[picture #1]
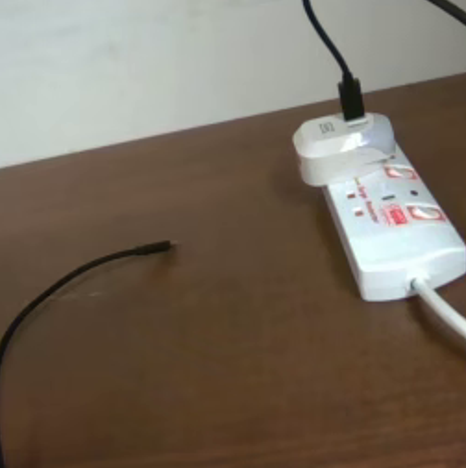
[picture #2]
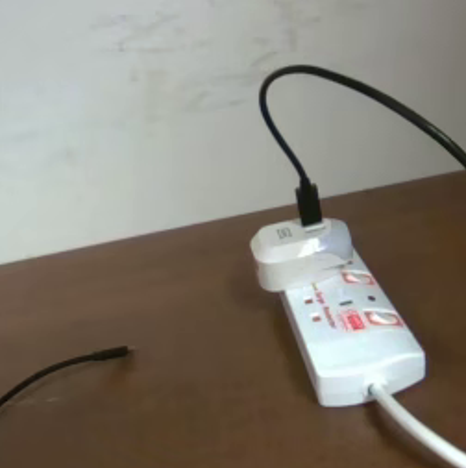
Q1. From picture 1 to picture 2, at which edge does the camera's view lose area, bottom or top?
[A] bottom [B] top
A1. [A]

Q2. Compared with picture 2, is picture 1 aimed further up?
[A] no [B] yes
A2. [A]

